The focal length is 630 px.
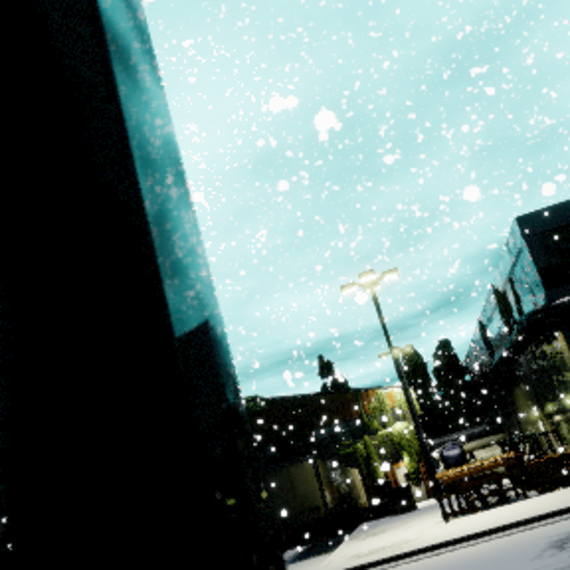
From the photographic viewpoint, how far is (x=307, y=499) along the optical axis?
27893mm

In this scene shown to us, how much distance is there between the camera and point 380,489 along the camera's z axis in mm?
35353

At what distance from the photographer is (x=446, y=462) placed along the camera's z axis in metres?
36.5

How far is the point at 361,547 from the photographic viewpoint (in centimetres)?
2338

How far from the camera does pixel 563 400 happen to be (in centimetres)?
2952

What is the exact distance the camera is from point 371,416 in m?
43.1

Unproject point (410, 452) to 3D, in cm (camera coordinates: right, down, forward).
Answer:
(853, 1138, 4169)

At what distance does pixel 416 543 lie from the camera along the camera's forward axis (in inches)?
786

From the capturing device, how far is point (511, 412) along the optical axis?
45829 mm

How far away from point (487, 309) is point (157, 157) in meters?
43.1

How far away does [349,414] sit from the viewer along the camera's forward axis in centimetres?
4354

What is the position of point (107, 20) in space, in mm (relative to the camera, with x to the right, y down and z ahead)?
(-177, -264, 662)

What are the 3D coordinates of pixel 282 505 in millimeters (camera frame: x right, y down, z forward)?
(-69, 10032, 28087)

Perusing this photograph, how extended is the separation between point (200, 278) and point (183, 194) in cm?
11
